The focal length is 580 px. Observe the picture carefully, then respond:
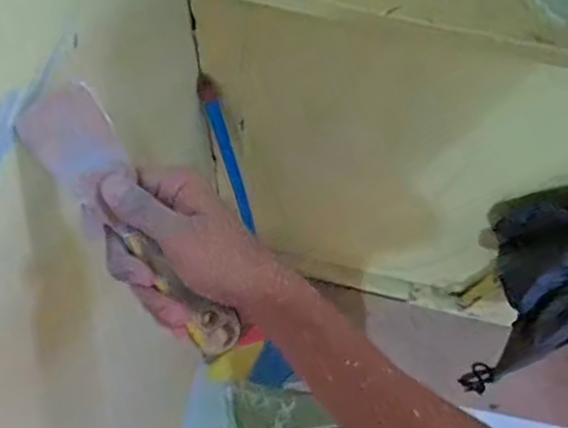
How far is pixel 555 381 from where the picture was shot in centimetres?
160.2

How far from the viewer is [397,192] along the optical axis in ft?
4.010

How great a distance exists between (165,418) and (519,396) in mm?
966

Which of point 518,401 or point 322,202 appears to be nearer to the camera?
point 322,202

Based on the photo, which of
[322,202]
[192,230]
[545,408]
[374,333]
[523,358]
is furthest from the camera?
[545,408]

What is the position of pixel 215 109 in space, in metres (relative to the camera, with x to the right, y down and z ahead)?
(-0.096, -0.145, 0.804)

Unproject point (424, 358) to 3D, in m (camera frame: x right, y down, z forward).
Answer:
(0.343, 0.351, 1.466)

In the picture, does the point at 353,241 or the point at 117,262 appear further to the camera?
the point at 353,241

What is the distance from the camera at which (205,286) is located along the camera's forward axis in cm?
35.1

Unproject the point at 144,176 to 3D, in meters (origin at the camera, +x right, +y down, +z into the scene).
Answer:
(-0.086, -0.023, 0.357)

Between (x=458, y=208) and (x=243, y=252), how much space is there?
878 mm

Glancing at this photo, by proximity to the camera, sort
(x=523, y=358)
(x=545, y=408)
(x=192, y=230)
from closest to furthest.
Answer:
(x=192, y=230) < (x=523, y=358) < (x=545, y=408)

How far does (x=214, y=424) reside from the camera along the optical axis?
145.9cm

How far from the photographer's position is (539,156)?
3.226 ft

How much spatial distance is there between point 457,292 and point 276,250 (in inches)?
18.40

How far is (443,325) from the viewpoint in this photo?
1492 mm

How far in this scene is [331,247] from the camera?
1.439 meters

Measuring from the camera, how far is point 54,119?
338 mm

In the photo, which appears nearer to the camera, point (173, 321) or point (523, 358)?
point (173, 321)

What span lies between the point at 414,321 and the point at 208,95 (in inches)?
36.55

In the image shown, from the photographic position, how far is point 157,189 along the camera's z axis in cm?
35.6

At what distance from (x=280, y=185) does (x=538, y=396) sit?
0.940m

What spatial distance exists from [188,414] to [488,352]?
744 millimetres
